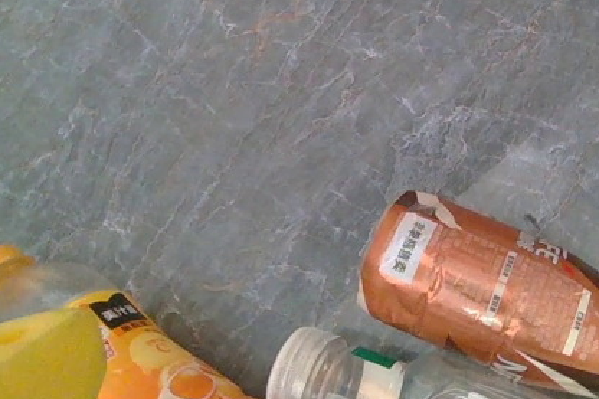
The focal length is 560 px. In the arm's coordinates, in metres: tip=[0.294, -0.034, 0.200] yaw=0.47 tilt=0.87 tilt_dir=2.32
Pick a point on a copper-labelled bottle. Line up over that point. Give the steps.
Copper-labelled bottle: pixel (504, 301)
Spot straight below the gripper: (490, 339)
Error right in the picture: about 0.006 m
Error up in the picture: about 0.012 m
Picture right, in the arm's axes = (cos(yaw), sin(yaw)) = (cos(0.47), sin(0.47)) = (0.892, 0.453)
Picture up, in the arm's axes = (-sin(yaw), cos(yaw)) = (-0.453, 0.892)
Move = error right * picture right + error up * picture up = 0.006 * (0.892, 0.453) + 0.012 * (-0.453, 0.892) = (0.000, 0.013) m
New position = tip + move = (0.294, -0.034) + (0.000, 0.013) = (0.294, -0.021) m
Length of the move = sqrt(0.000^2 + 0.013^2) = 0.013 m
Already lined up (within 0.02 m)? 0.013 < 0.02, so yes
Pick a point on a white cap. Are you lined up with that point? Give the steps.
White cap: pixel (295, 376)
Spot straight below the gripper: (490, 339)
Error right in the picture: about -0.081 m
Error up in the picture: about -0.015 m
Picture right, in the arm's axes = (cos(yaw), sin(yaw)) = (cos(0.47), sin(0.47)) = (0.892, 0.453)
Picture up, in the arm's axes = (-sin(yaw), cos(yaw)) = (-0.453, 0.892)
Move = error right * picture right + error up * picture up = -0.081 * (0.892, 0.453) + (-0.015) * (-0.453, 0.892) = (-0.065, -0.050) m
New position = tip + move = (0.294, -0.034) + (-0.065, -0.050) = (0.229, -0.084) m
Length of the move = sqrt((-0.065)^2 + (-0.050)^2) = 0.082 m
Lined up (within 0.02 m)? 0.082 >= 0.02, so no
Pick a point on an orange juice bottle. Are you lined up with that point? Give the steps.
Orange juice bottle: pixel (159, 396)
Spot straight below the gripper: (490, 339)
Error right in the picture: about -0.140 m
Error up in the picture: about -0.023 m
Picture right, in the arm's axes = (cos(yaw), sin(yaw)) = (cos(0.47), sin(0.47)) = (0.892, 0.453)
Picture up, in the arm's axes = (-sin(yaw), cos(yaw)) = (-0.453, 0.892)
Move = error right * picture right + error up * picture up = -0.140 * (0.892, 0.453) + (-0.023) * (-0.453, 0.892) = (-0.114, -0.084) m
New position = tip + move = (0.294, -0.034) + (-0.114, -0.084) = (0.180, -0.118) m
Length of the move = sqrt((-0.114)^2 + (-0.084)^2) = 0.142 m
Lined up (within 0.02 m)? 0.142 >= 0.02, so no
